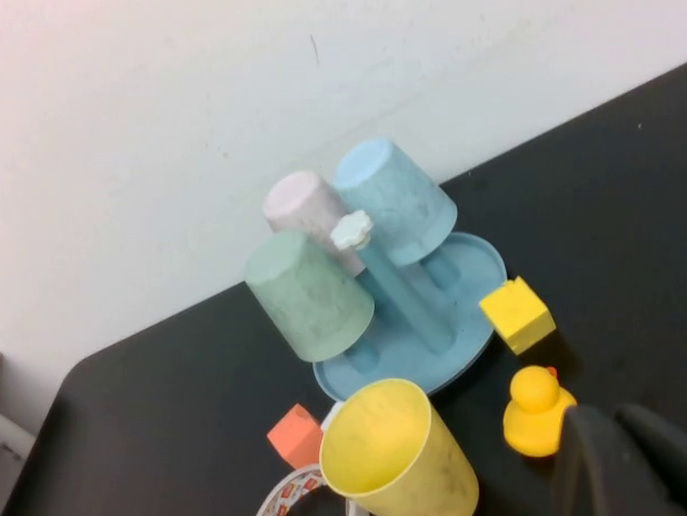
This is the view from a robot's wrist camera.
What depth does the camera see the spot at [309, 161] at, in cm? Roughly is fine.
roughly 57 centimeters

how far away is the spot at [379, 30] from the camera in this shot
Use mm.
roughly 498 millimeters

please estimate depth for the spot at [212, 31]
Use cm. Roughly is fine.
roughly 50 centimeters

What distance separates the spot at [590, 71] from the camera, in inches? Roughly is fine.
roughly 20 inches

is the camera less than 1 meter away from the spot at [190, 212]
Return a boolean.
true

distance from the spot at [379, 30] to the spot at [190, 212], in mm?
roughly 237 millimeters

